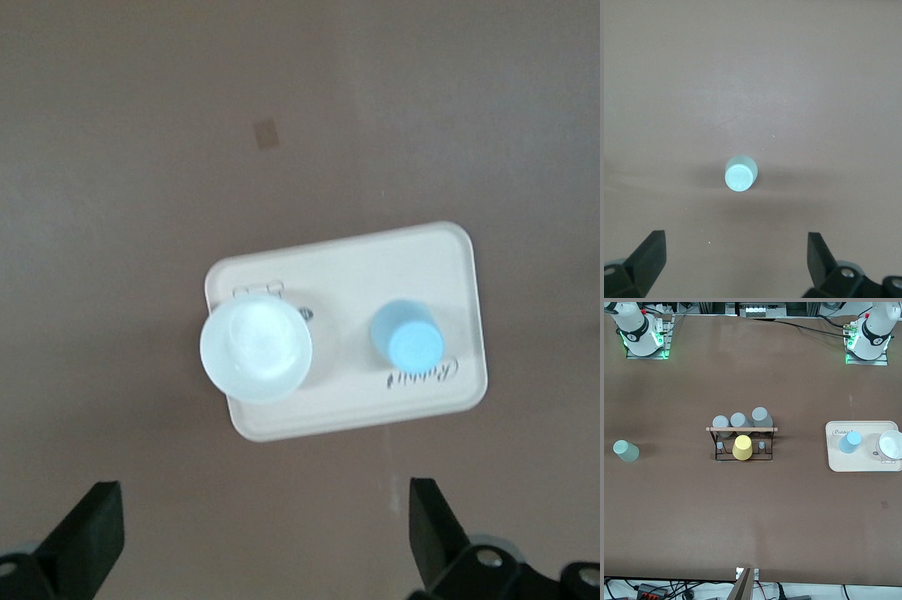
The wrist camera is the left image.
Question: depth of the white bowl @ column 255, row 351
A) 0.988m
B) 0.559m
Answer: B

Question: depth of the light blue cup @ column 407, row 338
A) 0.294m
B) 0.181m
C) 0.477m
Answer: C

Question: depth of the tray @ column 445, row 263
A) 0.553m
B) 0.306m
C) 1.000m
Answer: A

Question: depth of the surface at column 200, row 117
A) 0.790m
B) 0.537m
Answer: B

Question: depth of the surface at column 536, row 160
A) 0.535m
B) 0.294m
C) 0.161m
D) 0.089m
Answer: A

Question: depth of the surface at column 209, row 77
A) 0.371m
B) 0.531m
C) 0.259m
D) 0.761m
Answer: B

